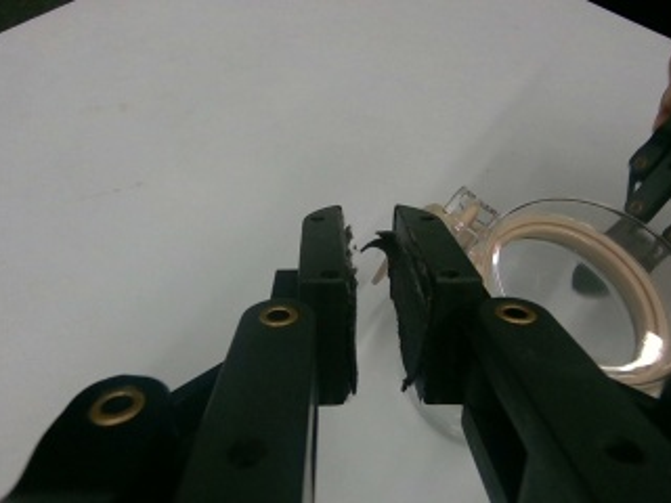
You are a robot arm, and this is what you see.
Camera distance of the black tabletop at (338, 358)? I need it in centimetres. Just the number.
no black tabletop in view
